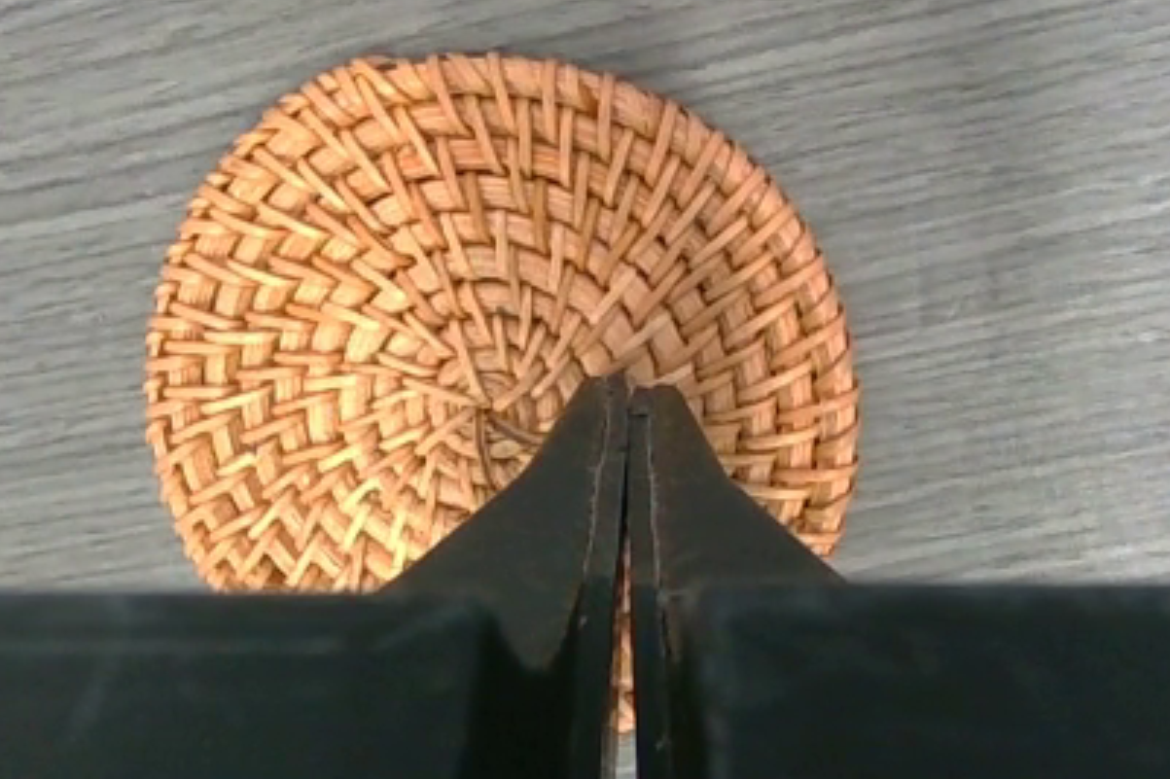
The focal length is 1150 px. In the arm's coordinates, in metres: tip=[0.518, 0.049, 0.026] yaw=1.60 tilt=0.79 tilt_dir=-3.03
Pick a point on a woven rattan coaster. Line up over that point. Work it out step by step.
Woven rattan coaster: at (442, 240)
Spot straight below the gripper: (634, 393)
Error right in the image ≈ -0.025 m
Error up in the image ≈ 0.021 m
Image right, in the arm's axes = (cos(yaw), sin(yaw)) = (cos(1.60), sin(1.60)) = (-0.029, 1.000)
Image up, in the arm's axes = (-sin(yaw), cos(yaw)) = (-1.000, -0.029)
Move = error right × image right + error up × image up = -0.025 × (-0.029, 1.000) + 0.021 × (-1.000, -0.029) = (-0.020, -0.026) m
New position = tip + move = (0.518, 0.049) + (-0.020, -0.026) = (0.498, 0.023) m
Distance to move = √((-0.020)² + (-0.026)²) = 0.033 m
Lined up to begin with (within 0.02 m)? 0.033 ≥ 0.02, so no
